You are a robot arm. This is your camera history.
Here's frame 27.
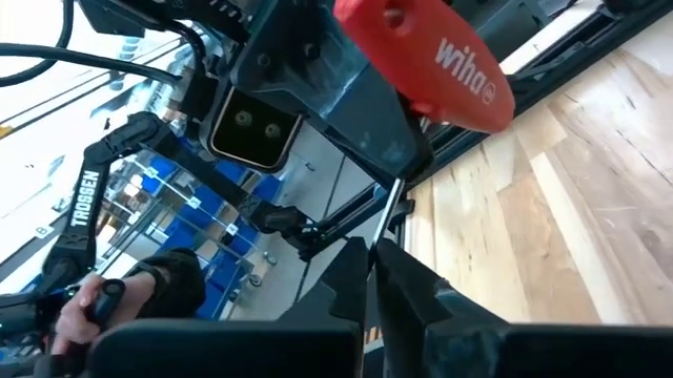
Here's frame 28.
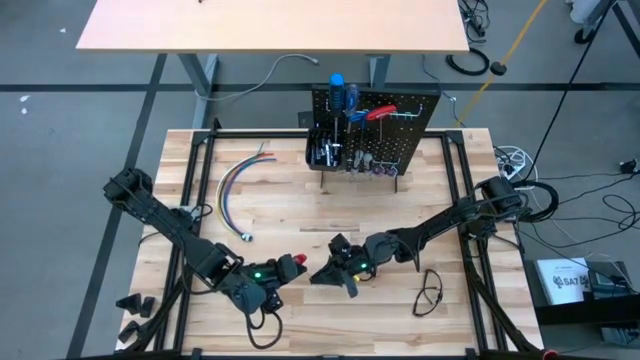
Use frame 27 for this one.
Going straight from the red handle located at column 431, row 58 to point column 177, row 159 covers 61 cm.
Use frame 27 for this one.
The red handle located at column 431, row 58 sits 9 cm from the camera.
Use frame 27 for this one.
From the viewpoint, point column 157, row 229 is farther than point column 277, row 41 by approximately 311 cm.
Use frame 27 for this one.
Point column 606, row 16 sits 39 cm from the camera.
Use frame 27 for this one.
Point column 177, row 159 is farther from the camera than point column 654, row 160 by 34 cm.
